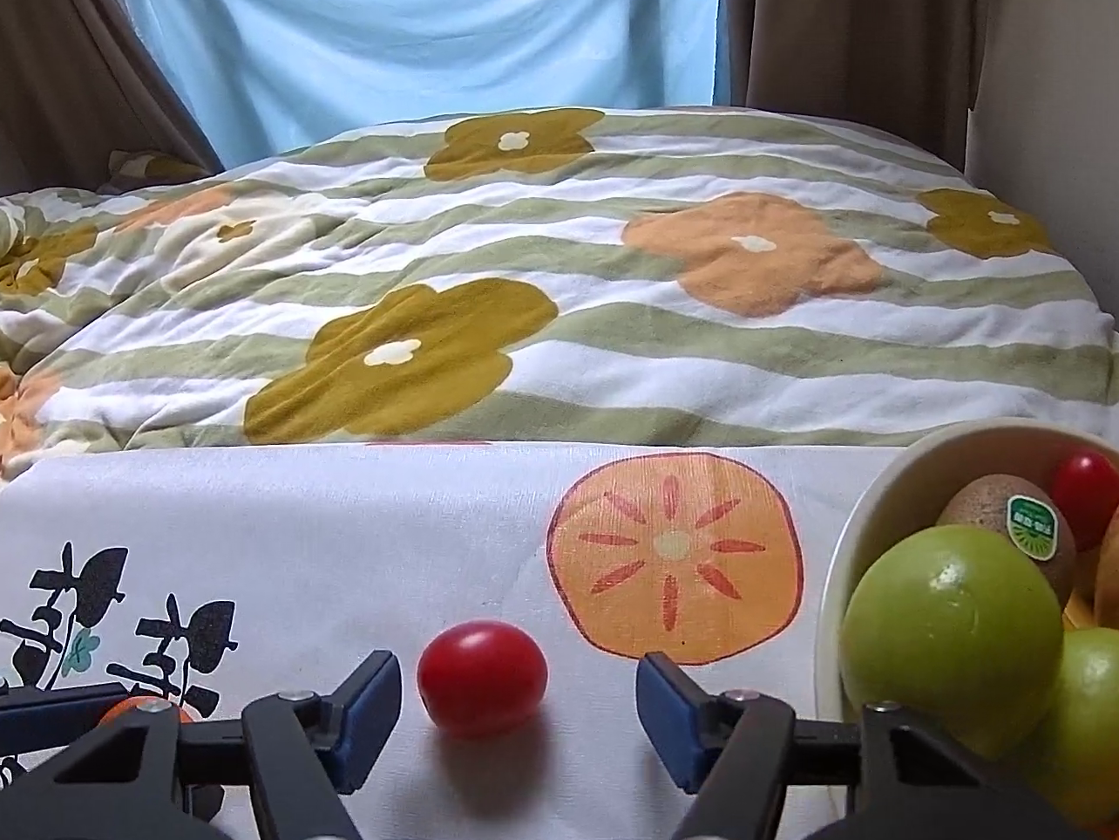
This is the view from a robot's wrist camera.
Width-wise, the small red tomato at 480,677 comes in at 3.3 centimetres.
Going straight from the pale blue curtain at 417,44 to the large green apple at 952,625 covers 145.9 centimetres.
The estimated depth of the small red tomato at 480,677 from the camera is 15.8 centimetres.
